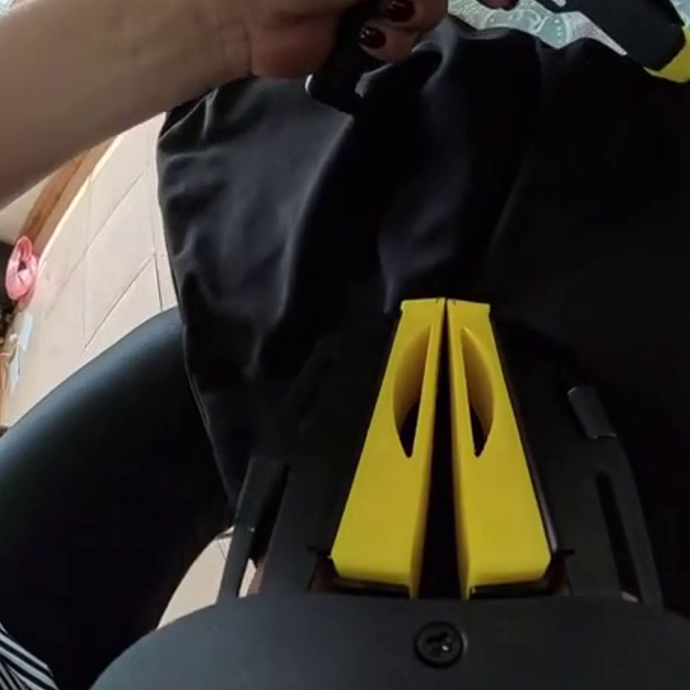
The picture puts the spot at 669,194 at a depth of 13 cm.
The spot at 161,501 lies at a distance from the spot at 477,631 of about 27 cm.
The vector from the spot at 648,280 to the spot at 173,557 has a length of 33 cm.
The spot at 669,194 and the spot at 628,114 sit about 4 cm from each other.
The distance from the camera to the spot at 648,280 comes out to 13 cm.
